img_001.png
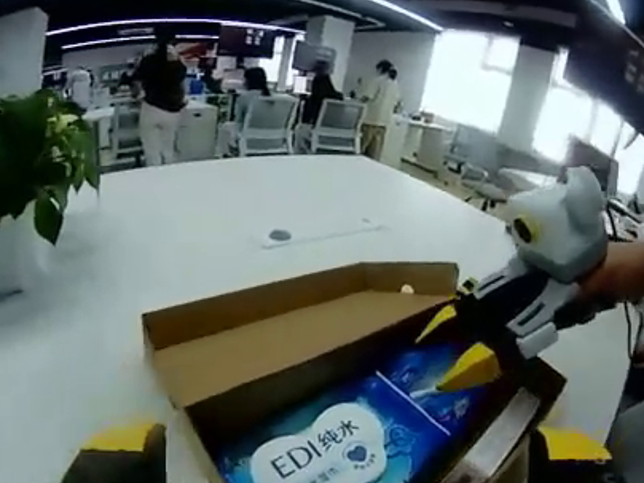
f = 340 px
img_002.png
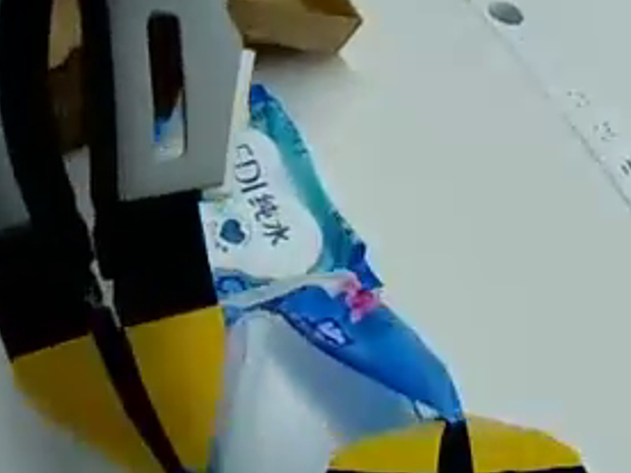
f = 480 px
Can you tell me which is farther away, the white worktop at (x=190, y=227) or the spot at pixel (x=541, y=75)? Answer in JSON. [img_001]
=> {"answer": "spot at pixel (x=541, y=75)"}
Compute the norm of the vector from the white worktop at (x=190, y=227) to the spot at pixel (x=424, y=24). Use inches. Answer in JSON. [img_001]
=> {"answer_in": 216.1}
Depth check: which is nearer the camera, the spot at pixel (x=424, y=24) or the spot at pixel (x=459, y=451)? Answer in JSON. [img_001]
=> {"answer": "spot at pixel (x=459, y=451)"}
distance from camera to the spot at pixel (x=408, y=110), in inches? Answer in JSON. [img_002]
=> {"answer_in": 14.5}
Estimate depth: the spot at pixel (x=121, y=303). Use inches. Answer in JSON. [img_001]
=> {"answer_in": 15.1}
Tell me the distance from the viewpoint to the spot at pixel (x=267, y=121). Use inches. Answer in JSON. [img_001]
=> {"answer_in": 103.5}
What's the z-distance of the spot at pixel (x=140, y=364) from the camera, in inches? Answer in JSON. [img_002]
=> {"answer_in": 3.7}
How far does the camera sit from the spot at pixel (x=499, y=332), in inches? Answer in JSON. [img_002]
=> {"answer_in": 11.4}
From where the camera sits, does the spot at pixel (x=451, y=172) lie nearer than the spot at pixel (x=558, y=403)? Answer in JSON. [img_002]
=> {"answer": false}
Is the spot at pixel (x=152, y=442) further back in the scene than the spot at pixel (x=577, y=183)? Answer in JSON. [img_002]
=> {"answer": false}
